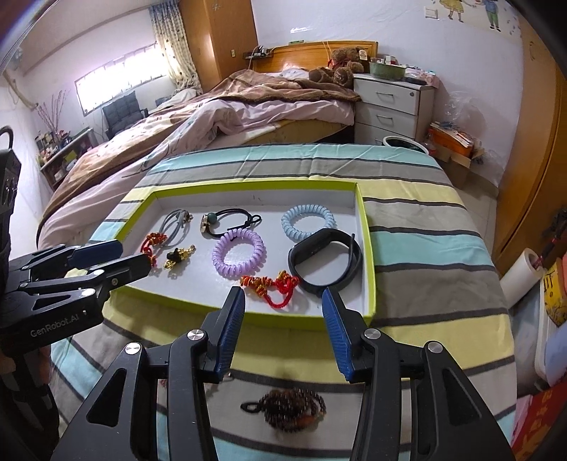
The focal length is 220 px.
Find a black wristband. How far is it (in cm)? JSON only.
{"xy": [318, 240], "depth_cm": 19.2}
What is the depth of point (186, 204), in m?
0.282
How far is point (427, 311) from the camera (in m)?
0.144
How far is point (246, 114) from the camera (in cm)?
83.0
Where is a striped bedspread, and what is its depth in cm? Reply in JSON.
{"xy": [438, 287], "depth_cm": 15.6}
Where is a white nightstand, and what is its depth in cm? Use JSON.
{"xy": [392, 107], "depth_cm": 89.3}
